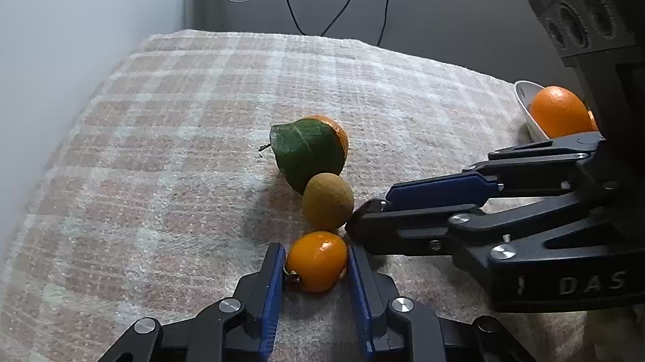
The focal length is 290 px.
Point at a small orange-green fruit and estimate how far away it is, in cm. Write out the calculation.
Location: (317, 256)
Opposite edges: (294, 243), (339, 277)
Span in the image = √((339 - 294)² + (277 - 243)²) = 56 px
Real span ≈ 2.3 cm
Depth = focal length · real span / span in the image = 290 · 2.3 / 56 = 11.9 cm
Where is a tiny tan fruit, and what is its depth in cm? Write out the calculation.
Location: (327, 203)
Opposite edges: (301, 201), (353, 201)
Span in the image = 353 - 301 = 52 px
Real span ≈ 2.4 cm
Depth = focal length · real span / span in the image = 290 · 2.4 / 52 = 13.4 cm
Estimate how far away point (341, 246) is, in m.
0.12
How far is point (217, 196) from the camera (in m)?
0.14
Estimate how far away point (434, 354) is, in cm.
5.6
